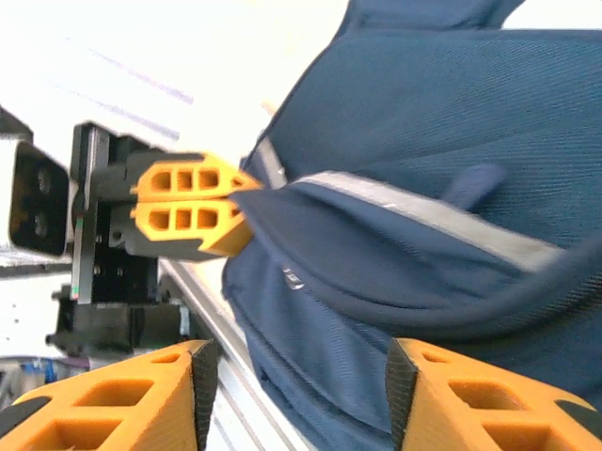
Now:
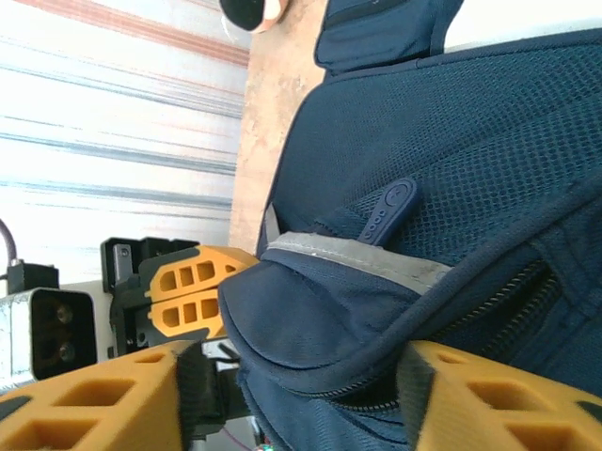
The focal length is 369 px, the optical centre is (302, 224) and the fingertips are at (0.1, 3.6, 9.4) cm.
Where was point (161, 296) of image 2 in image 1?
[150, 195]
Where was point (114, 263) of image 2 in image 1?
[88, 150]
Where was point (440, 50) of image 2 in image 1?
[498, 27]
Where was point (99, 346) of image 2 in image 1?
[67, 235]
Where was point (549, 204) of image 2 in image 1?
out of view
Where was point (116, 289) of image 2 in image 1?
[89, 178]
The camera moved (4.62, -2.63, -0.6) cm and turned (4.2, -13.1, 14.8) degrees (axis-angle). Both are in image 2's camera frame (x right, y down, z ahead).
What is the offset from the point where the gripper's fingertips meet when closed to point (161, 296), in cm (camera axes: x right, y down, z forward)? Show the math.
In image 1: (150, 195)
Lens distortion: small
Corrected for the turn = (150, 195) rotated by (-4.2, 13.1, -14.8) degrees = (242, 250)
Parallax in x = 242 - 161 = 81 px
Pixels from centre = 242 - 302 = -60 px
Depth = (focal length * move right - pixels from centre * move ahead) / parallax = (369 * 4.62 - (-60) * (-0.6)) / 81 = (1704.78 - 36) / 81 = 1668.78 / 81 = 20.6 cm
Right of the camera = (x - centre x) * depth / focal length = (161 - 302) * 20.6 / 369 = -7.9 cm
Down from the camera = (y - centre y) * depth / focal length = (296 - 224) * 20.6 / 369 = 4.0 cm
From the fingertips = (right, down, depth) - fingertips = (-7.9, 4.0, 20.6) - (0.1, 3.6, 9.4) = (-8.0, 0.4, 11.2) cm
Would the fingertips close on that exact spot? no
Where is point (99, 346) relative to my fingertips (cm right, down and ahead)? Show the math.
In image 1: (67, 235)
Lens distortion: small
Corrected for the turn = (67, 235) rotated by (-4.2, 13.1, -14.8) degrees = (182, 303)
Parallax in x = 182 - 99 = 83 px
Pixels from centre = 182 - 302 = -120 px
Depth = (focal length * move right - pixels from centre * move ahead) / parallax = (369 * 4.62 - (-120) * (-0.6)) / 83 = (1704.78 - 72) / 83 = 1632.78 / 83 = 19.7 cm
Right of the camera: about -11.0 cm
Down from the camera: about 6.6 cm
From the fingertips = (right, down, depth) - fingertips = (-11.0, 6.6, 19.7) - (0.1, 3.6, 9.4) = (-11.1, 3.0, 10.3) cm
Would the fingertips close on that exact spot? no
